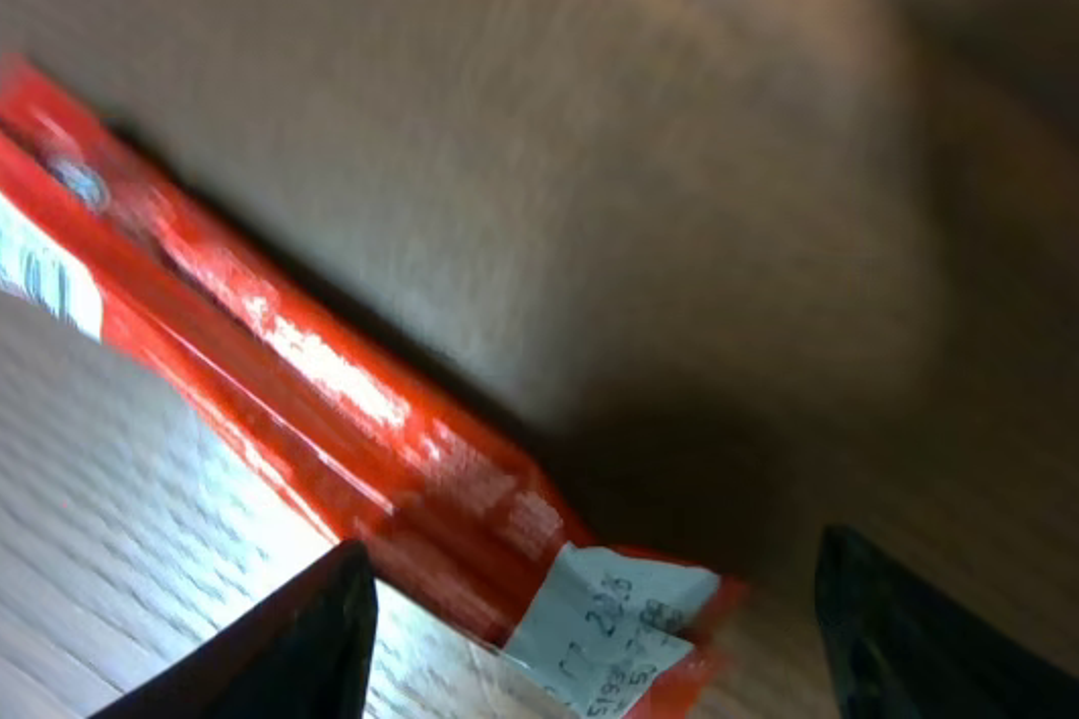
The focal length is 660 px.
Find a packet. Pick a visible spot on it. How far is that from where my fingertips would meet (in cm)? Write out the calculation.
Where the fingertips would meet: at (579, 592), depth: about 9.5 cm
Packet: at (70, 224), depth: about 10.9 cm
Forward = object depth - fingertip depth = 10.9 - 9.5 = 1.4 cm
Right of the fingertips: about -8.5 cm
Down from the fingertips: about -5.6 cm
Distance = sqrt(forward^2 + right^2 + down^2) = sqrt(1.4^2 + (-8.5)^2 + (-5.6)^2) = 10.3 cm
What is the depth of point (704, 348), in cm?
11.0
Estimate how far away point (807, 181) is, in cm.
10.7
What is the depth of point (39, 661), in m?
0.119
